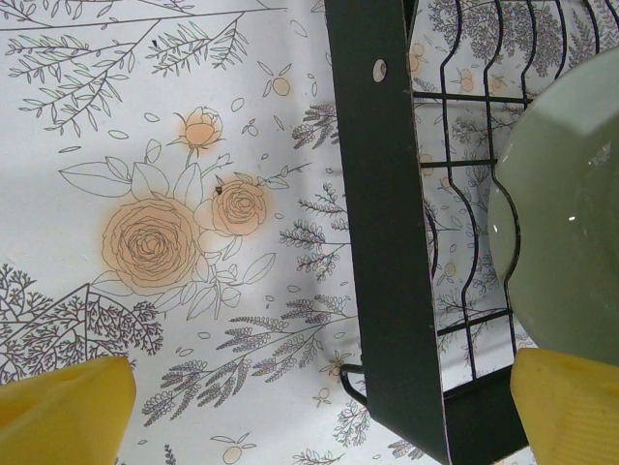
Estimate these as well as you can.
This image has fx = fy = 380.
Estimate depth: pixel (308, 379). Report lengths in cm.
19.2 centimeters

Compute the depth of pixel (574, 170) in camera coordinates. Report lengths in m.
0.216 meters

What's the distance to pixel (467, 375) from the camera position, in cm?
24.2 centimeters

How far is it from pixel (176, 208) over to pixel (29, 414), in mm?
109 millimeters

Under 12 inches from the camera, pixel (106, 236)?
yes

